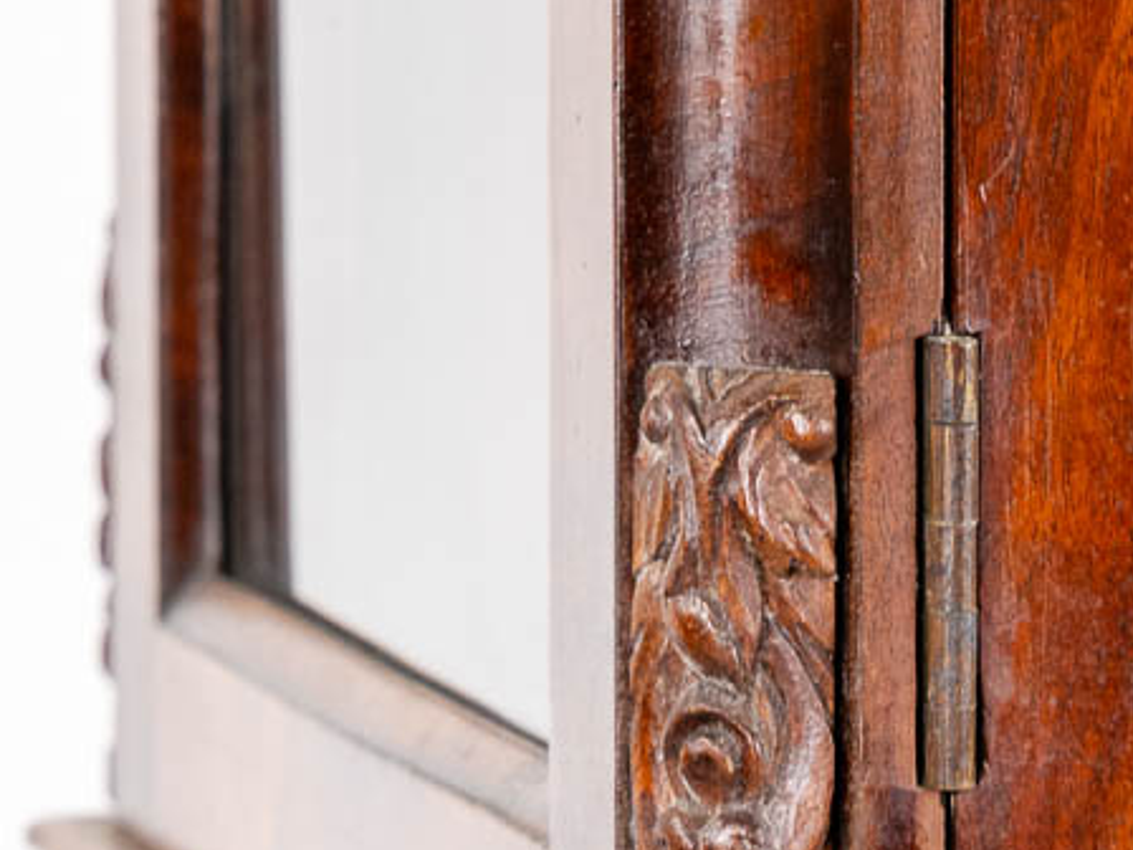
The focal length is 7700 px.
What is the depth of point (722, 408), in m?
0.928
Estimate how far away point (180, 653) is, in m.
1.238
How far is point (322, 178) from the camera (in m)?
1.195
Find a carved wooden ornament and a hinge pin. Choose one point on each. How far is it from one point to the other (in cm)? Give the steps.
Carved wooden ornament: pixel (732, 772), depth ≈ 93.4 cm
Hinge pin: pixel (949, 562), depth ≈ 93.5 cm
Offset across the image ≈ 3.7 cm
Depth offset = 93.5 - 93.4 = 0.1 cm
Straight-line distance = √(offset across the image² + depth offset²) = √(3.7² + 0.1²) = 3.7 cm
